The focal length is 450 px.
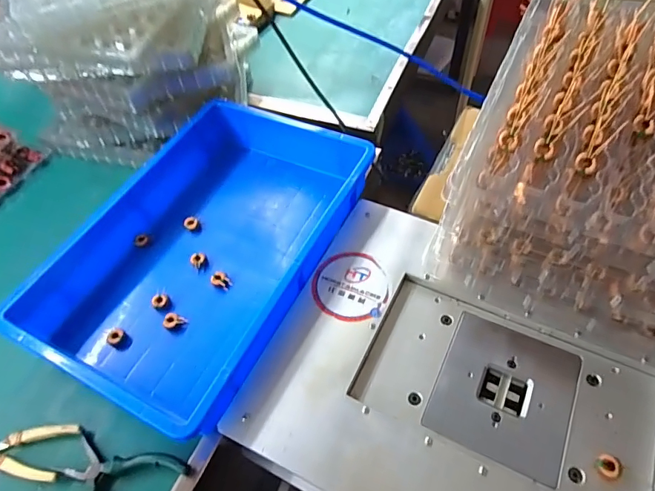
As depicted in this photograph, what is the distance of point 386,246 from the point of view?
580 millimetres

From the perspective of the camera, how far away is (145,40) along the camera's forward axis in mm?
620

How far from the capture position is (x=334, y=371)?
0.48m

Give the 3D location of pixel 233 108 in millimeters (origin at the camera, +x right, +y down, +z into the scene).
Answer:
(-148, -217, 711)

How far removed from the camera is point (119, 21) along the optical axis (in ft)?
2.04

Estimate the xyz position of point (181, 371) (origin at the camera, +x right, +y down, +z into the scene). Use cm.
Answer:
(-17.4, 15.1, 54.0)

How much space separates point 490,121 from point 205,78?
0.46m

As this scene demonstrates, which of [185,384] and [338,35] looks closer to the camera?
[185,384]

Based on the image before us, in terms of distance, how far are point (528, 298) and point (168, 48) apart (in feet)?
1.96

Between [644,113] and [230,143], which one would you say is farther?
[230,143]

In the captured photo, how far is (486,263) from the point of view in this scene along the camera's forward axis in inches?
20.42

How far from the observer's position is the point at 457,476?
41.6 centimetres

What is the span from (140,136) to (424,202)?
0.48m

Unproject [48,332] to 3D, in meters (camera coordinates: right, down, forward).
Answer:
(-0.349, 0.109, 0.570)

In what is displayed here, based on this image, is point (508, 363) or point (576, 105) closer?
point (576, 105)

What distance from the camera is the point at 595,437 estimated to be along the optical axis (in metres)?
0.44

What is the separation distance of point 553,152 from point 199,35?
541 millimetres

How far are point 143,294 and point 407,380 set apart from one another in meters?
0.36

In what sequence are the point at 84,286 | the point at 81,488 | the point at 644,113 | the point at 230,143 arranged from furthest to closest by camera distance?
the point at 230,143
the point at 84,286
the point at 81,488
the point at 644,113

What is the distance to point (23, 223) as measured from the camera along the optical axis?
0.76 m

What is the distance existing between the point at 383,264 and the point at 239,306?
0.20 m

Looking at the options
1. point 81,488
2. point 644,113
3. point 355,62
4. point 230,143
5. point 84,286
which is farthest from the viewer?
point 355,62

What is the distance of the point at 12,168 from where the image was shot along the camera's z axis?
29.80 inches
